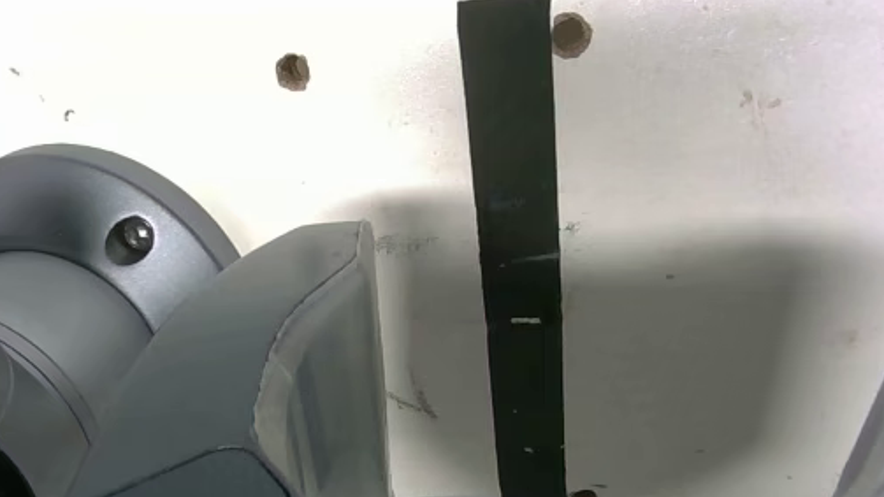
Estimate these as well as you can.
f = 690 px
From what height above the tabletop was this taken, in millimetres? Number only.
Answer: 162
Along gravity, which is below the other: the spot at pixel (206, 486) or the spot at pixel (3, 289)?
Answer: spot at pixel (3, 289)
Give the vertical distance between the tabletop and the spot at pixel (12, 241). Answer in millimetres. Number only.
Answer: 23
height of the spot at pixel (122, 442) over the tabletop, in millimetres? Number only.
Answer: 111
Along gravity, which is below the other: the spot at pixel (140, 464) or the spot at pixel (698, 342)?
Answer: spot at pixel (698, 342)
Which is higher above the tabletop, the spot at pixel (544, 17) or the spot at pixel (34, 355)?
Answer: spot at pixel (34, 355)
